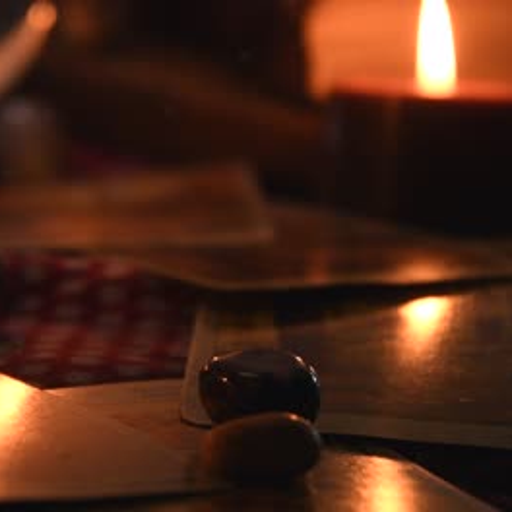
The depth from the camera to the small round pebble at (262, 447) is 42.4cm.
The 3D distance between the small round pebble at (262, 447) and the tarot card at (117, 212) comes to 26.3cm.
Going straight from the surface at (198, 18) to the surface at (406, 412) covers 53.6cm.
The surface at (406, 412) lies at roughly 46.8cm from the camera.
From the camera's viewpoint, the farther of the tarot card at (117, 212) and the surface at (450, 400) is the tarot card at (117, 212).
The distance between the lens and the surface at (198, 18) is 98.3cm.
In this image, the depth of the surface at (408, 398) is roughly 47.6cm.
